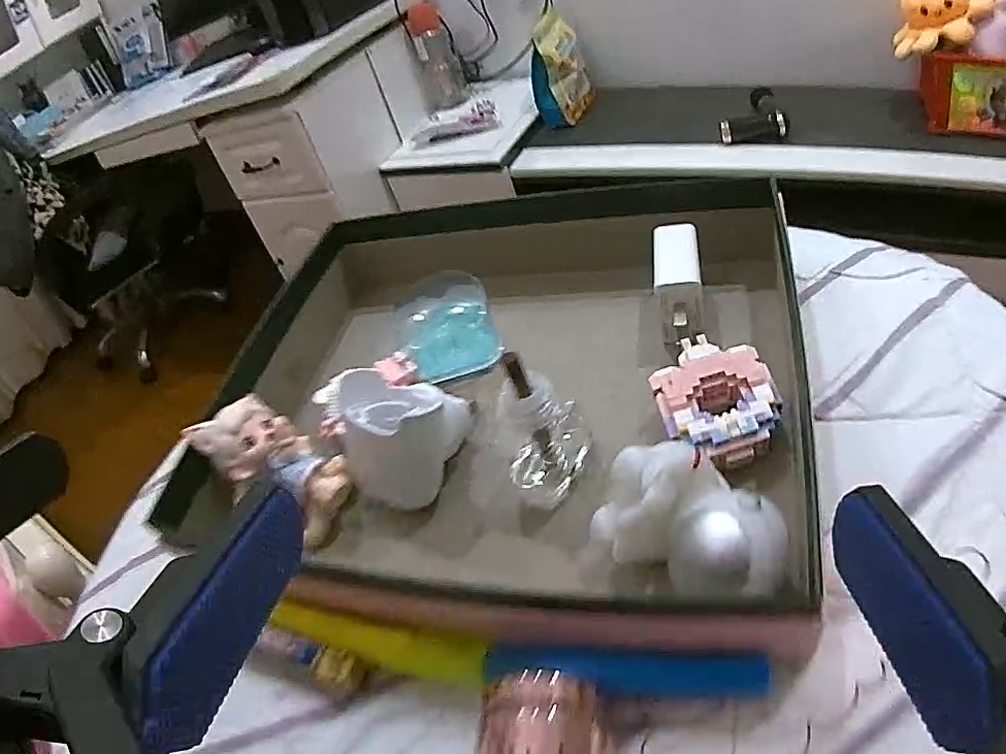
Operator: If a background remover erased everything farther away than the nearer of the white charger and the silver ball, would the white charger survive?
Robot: no
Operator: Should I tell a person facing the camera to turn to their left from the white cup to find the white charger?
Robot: yes
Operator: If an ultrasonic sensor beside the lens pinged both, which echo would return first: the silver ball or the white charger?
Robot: the silver ball
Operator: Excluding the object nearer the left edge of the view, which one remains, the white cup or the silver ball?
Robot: the silver ball
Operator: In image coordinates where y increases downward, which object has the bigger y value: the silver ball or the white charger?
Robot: the silver ball
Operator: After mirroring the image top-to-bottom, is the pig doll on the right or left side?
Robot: left
